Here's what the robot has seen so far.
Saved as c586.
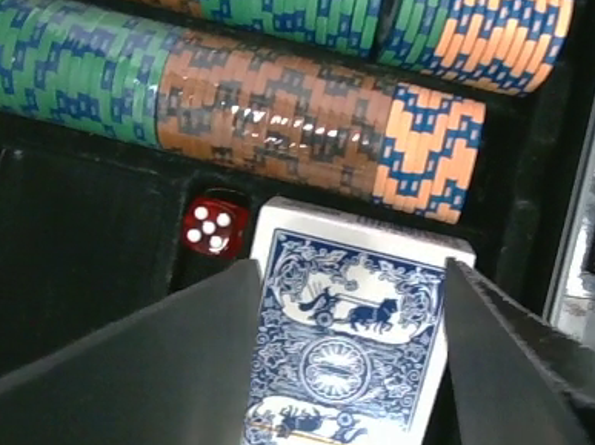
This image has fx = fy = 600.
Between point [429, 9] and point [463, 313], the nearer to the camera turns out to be point [463, 313].
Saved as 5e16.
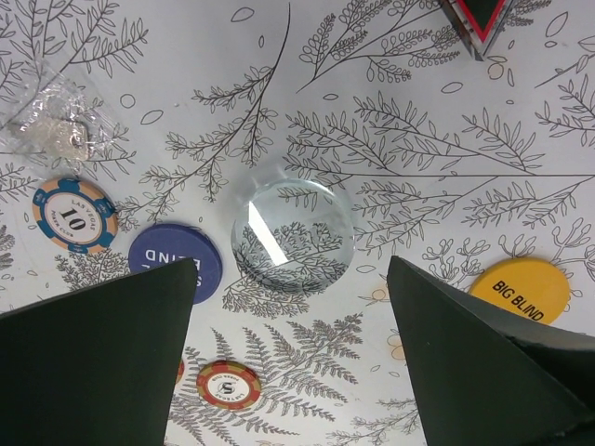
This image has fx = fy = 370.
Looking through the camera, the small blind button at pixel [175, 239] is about 18 cm away.
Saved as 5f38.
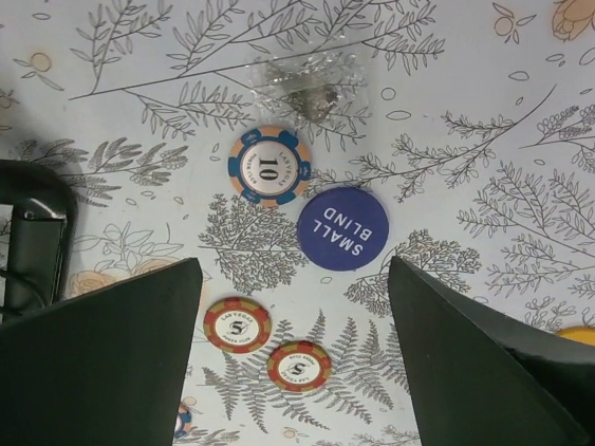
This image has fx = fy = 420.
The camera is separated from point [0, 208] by 21 cm.
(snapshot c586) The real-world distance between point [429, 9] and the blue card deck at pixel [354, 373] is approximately 12 cm.
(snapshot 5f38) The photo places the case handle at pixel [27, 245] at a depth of 20 cm.
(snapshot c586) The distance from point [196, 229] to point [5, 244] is 7 cm.
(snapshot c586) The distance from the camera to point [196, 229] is 20 cm.
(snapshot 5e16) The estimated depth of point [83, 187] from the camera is 17 cm.
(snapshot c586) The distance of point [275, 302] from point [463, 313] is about 9 cm.
